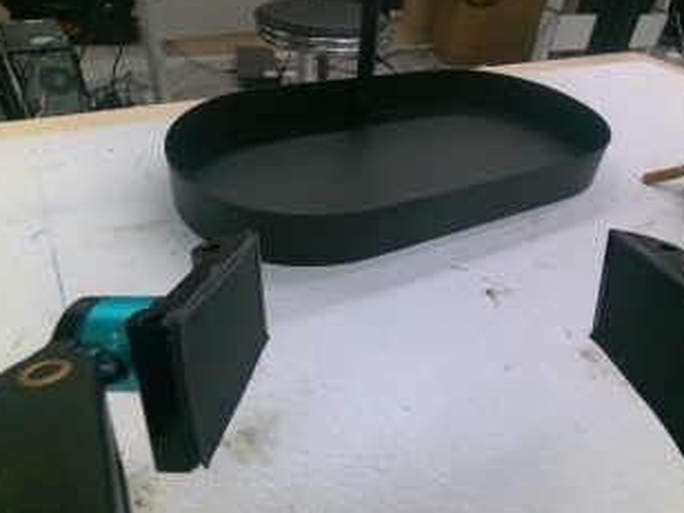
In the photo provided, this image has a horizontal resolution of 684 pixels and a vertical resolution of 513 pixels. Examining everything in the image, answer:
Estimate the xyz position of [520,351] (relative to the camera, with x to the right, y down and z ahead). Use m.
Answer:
(0.076, 0.040, 0.197)

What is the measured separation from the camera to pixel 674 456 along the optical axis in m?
0.16

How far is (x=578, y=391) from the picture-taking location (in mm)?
182

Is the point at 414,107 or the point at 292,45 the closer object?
the point at 414,107

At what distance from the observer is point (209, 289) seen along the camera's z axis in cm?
8.1

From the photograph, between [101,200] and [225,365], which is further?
[101,200]

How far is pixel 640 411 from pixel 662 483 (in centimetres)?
2.8

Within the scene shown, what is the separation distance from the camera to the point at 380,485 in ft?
0.50

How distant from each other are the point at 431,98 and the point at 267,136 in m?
0.14

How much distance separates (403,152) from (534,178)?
0.10 m

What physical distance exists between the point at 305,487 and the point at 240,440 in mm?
27

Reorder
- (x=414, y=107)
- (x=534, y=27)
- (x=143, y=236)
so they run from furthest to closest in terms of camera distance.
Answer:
(x=534, y=27), (x=414, y=107), (x=143, y=236)

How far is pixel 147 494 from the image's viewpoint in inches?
5.95

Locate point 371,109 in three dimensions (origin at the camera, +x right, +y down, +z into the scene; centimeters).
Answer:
(2.3, -11.1, 36.3)

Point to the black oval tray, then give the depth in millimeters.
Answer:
(385, 156), 324 millimeters

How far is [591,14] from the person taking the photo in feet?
6.72

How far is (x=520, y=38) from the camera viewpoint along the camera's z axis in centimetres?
244.4

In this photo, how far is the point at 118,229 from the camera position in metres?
0.25
